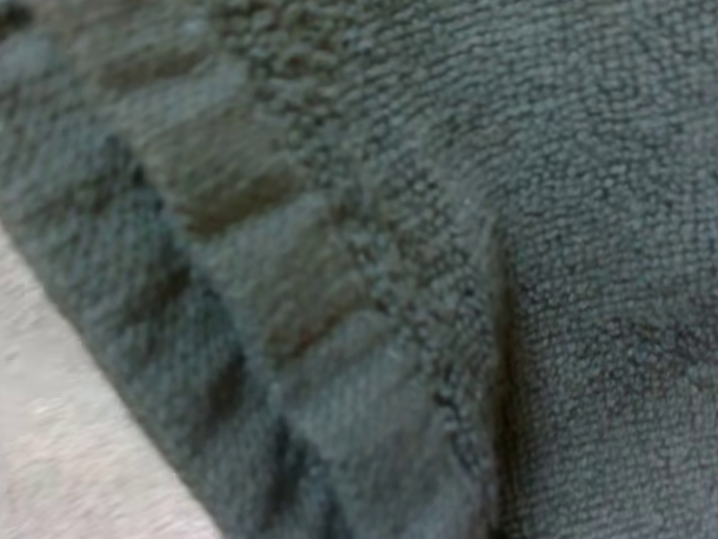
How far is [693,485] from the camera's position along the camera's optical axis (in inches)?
5.00

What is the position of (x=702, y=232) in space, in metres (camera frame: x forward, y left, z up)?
(0.118, -0.057, 0.006)

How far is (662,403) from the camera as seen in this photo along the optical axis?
4.98 inches

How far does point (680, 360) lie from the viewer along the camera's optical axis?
124mm

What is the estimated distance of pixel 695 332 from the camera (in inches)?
4.81

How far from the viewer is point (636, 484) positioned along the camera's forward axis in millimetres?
128

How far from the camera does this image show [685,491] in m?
0.127

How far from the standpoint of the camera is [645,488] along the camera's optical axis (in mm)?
127

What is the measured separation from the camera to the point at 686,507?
12.7cm

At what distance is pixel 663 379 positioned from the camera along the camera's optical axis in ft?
0.412
